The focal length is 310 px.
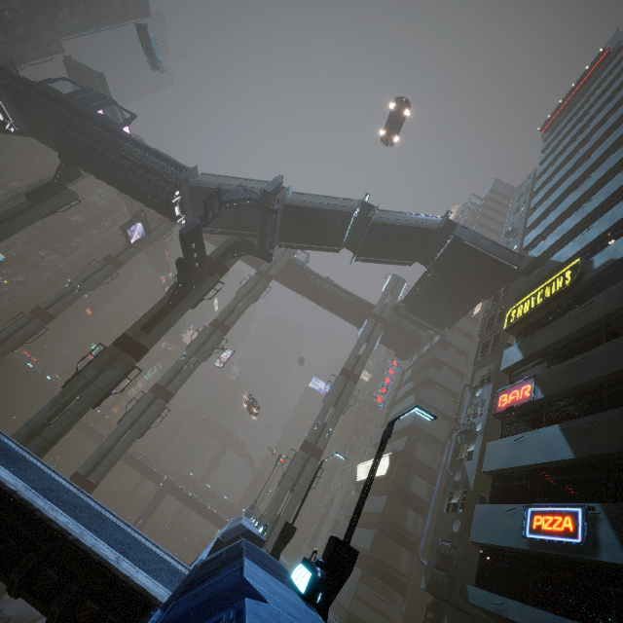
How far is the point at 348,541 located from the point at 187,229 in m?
18.9

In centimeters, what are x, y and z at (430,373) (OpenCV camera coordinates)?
(1384, 717, 3616)

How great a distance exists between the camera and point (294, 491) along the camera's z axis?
92.3 feet

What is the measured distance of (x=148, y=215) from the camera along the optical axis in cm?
5312

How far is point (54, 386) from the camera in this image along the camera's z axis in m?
57.1

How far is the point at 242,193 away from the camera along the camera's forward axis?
22.7 meters

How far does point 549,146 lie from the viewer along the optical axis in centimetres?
3341

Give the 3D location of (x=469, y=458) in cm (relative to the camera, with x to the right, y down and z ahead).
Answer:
(977, 905, 1923)

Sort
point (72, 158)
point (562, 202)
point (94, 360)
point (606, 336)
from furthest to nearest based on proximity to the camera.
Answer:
point (72, 158)
point (562, 202)
point (94, 360)
point (606, 336)

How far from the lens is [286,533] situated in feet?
46.0

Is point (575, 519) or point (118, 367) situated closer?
point (575, 519)

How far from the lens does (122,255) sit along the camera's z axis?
3775 cm

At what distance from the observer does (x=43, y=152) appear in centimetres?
7075

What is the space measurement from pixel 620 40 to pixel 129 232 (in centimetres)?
5286

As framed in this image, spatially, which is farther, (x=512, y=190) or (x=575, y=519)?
(x=512, y=190)

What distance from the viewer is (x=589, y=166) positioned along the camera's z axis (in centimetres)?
2142

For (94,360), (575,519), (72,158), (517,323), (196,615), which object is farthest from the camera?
(72,158)

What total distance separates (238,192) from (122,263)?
22.9 meters

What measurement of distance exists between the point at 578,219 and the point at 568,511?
56.0ft

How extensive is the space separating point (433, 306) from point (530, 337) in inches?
594

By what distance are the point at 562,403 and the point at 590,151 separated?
21.4 metres

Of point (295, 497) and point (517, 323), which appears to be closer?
point (517, 323)

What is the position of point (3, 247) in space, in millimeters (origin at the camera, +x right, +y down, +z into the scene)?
(-56315, -11654, 56938)
